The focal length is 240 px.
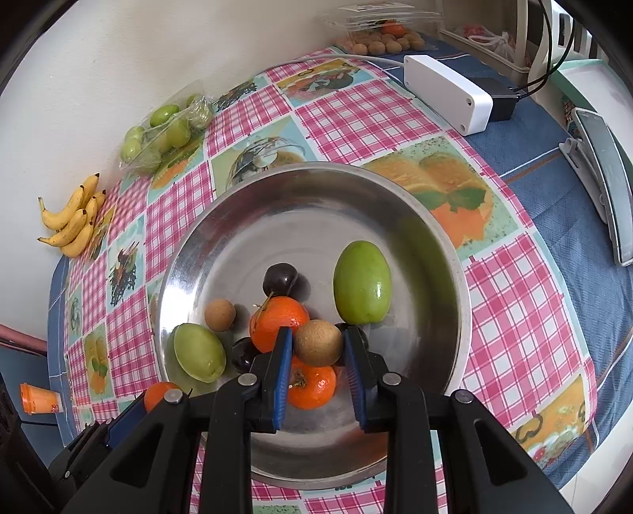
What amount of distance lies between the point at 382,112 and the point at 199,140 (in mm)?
267

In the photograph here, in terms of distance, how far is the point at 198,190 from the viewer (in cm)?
25.8

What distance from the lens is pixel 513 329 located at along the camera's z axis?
0.124 meters

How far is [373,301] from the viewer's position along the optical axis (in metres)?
0.134

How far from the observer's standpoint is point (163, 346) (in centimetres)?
17.1

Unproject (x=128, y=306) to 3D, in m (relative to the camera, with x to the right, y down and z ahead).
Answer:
(-0.242, 0.045, 0.245)

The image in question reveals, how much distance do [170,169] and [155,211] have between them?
0.075 m

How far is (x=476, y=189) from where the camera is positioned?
16.2 cm

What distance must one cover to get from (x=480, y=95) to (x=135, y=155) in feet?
1.532

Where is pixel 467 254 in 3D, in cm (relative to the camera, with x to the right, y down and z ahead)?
(11.0, -1.3, 15.2)

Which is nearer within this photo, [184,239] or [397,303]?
[397,303]

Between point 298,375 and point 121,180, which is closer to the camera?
point 298,375

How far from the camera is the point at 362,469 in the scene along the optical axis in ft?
0.339

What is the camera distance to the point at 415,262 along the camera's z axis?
0.153 metres

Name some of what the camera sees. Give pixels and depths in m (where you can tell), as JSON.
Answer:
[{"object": "brown longan", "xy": [317, 343], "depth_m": 0.117}, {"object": "bananas", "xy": [73, 223]}, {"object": "white box", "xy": [447, 93], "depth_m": 0.162}, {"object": "bowl", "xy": [245, 221], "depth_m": 0.206}]

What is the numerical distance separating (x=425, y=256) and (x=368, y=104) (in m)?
0.197

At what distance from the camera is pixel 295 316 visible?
0.472 feet

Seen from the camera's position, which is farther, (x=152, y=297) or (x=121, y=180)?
(x=121, y=180)
